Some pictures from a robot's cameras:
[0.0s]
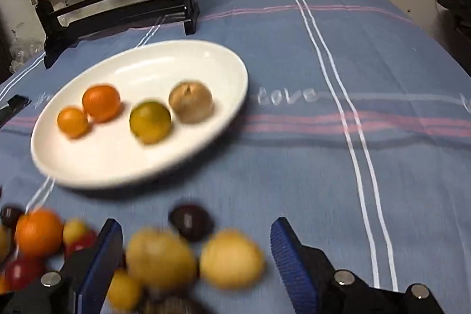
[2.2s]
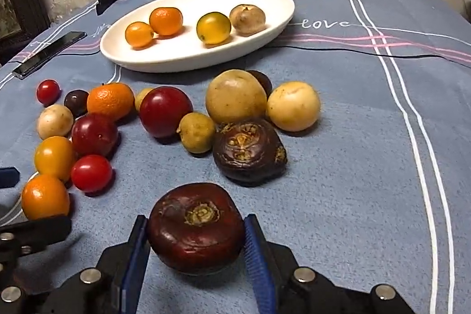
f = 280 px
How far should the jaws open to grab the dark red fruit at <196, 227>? Approx. 1.5 inches
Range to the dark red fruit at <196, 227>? Approx. 4.2 inches
